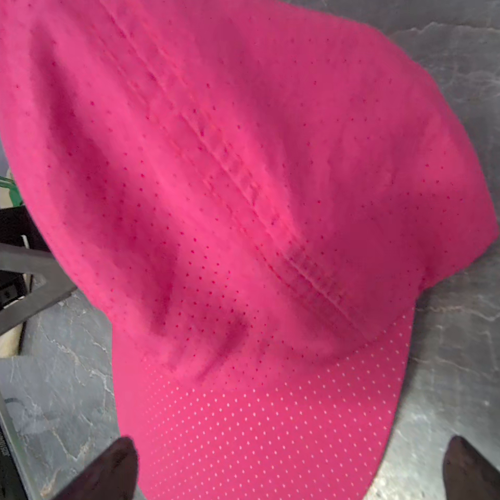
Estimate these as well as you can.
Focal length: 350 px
Query: Along the gripper's pointing direction, would the brim lie beyond a 2 cm advance? Reply YES or NO.
Result: YES
Query: For the gripper to line up with the brim, what vertical move in the tool frame is needed, in cm? Leave out the unit. Positive means down.
Result: +7.3
Query: State the lateral offset of the brim with respect to the gripper tips. [cm] Leave out the unit. Use signs: + is right.
Result: -1.3
